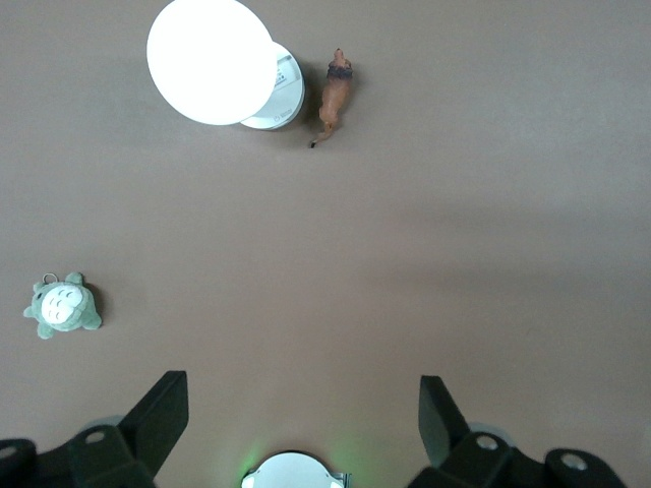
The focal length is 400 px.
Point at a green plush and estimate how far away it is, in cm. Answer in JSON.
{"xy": [62, 307], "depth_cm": 60.3}
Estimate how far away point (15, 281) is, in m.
0.656
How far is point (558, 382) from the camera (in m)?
0.678
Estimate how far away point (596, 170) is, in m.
0.594
